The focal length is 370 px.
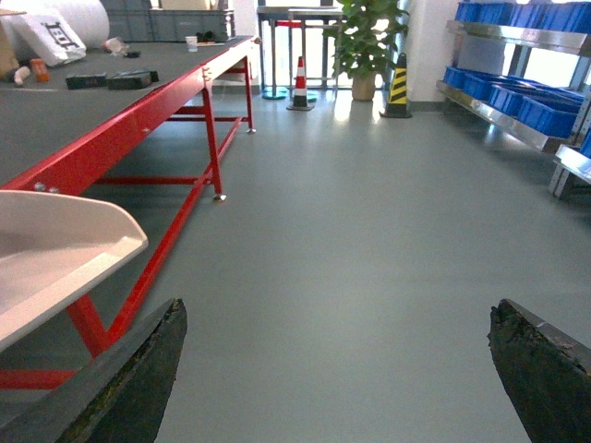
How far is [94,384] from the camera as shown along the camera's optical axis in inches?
2.70

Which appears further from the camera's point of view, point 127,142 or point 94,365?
point 127,142

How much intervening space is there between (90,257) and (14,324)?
0.263 ft

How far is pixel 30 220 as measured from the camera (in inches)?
10.83

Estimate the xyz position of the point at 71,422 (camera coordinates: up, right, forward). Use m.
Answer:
(-0.032, -0.038, 0.060)

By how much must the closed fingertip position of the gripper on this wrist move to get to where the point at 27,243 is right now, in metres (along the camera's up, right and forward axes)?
(0.012, -0.218, 0.177)

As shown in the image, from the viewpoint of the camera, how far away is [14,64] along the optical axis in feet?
5.121

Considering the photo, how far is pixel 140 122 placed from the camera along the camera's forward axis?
1.128 metres

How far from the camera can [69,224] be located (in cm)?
27.2

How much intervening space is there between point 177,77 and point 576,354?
5.486 ft

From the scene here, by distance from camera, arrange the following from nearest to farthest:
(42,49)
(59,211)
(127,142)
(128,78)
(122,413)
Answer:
1. (122,413)
2. (59,211)
3. (127,142)
4. (128,78)
5. (42,49)

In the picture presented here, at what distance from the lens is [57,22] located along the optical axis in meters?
1.861

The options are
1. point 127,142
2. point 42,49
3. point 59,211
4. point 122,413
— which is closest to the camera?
point 122,413

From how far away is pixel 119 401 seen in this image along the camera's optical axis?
70 mm

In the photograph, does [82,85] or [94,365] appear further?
[82,85]

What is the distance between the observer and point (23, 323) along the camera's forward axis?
0.186m

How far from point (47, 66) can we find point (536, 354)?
2.258 m

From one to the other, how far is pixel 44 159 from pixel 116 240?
0.675 m

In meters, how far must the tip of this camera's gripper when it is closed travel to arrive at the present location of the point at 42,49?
2.201

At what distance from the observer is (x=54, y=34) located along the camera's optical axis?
1.796 meters

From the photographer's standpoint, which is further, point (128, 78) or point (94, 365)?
point (128, 78)

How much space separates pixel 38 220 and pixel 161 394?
25.5cm

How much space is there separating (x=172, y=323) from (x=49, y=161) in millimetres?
855

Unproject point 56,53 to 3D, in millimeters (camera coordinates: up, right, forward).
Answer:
(846, -1183, 1765)

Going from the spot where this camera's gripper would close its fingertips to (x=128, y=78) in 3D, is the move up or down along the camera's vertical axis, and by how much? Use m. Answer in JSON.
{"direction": "up", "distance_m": 0.560}

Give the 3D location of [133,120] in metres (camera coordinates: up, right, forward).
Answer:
(0.318, -0.497, 1.080)

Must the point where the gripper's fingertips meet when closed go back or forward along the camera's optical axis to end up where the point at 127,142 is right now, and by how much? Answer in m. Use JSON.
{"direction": "forward", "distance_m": 0.941}
